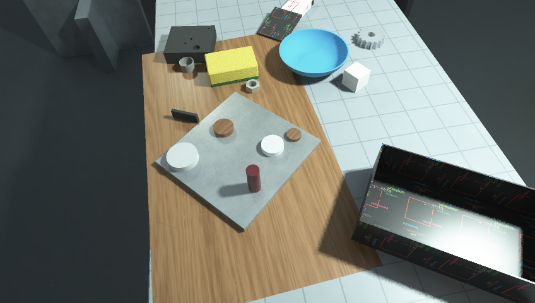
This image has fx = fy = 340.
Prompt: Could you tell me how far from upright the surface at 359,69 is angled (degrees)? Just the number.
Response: 90

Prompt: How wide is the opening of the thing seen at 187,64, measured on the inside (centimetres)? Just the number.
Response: 3

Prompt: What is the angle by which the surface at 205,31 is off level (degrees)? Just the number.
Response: 1

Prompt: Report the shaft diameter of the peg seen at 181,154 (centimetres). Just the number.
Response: 5

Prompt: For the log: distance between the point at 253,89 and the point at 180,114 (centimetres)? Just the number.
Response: 15

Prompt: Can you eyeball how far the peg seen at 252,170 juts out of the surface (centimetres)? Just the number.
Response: 5

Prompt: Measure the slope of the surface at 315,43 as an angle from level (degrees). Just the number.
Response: 38

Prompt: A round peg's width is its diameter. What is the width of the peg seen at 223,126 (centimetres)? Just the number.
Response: 4

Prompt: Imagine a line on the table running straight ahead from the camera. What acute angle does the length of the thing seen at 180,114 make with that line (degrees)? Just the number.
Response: 70

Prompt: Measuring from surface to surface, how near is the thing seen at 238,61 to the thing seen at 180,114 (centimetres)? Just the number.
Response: 9

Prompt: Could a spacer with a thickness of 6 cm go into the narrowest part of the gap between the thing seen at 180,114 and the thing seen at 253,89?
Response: Yes.

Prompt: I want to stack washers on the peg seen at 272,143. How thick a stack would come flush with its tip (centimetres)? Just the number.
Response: 1

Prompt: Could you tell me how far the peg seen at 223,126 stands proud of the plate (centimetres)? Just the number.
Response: 1

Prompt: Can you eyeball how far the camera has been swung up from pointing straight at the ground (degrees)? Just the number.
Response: 35

